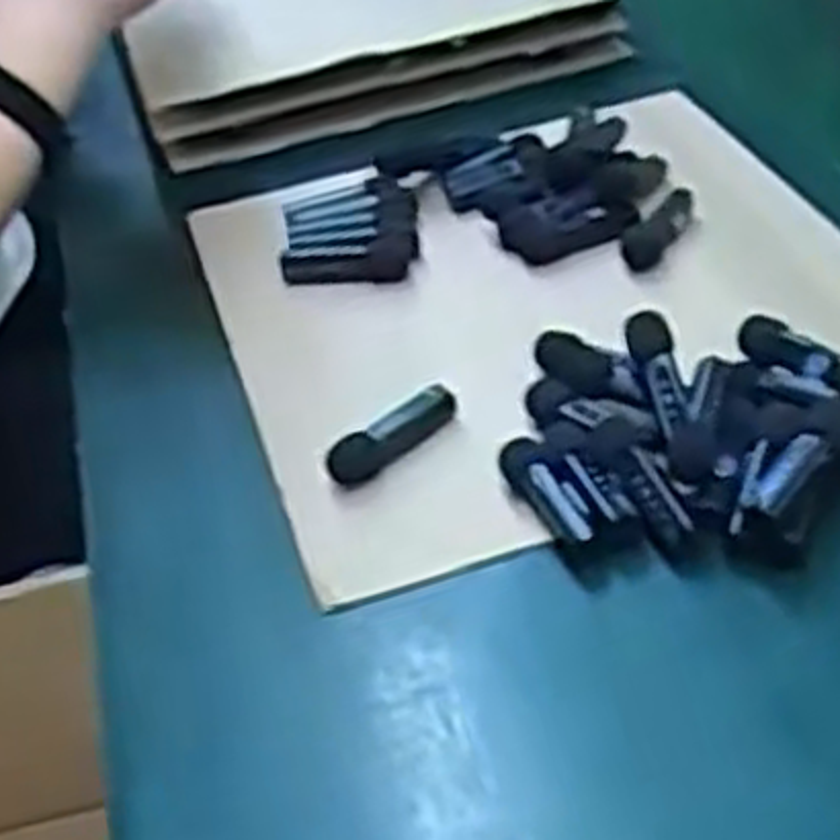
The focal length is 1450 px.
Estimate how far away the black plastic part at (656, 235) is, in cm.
72.9
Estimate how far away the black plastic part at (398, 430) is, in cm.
60.3
